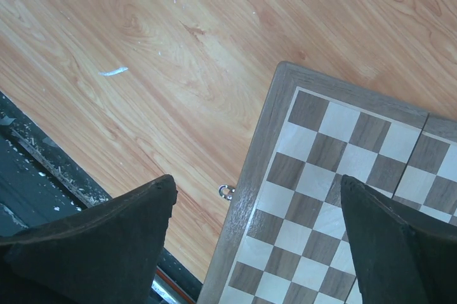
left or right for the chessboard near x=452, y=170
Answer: I'm going with right.
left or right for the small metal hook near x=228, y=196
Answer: I'm going with left.
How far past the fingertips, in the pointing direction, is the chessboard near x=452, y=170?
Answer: Roughly 0.064 m ahead of the tips.
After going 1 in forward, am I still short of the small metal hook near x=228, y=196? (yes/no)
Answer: Yes.
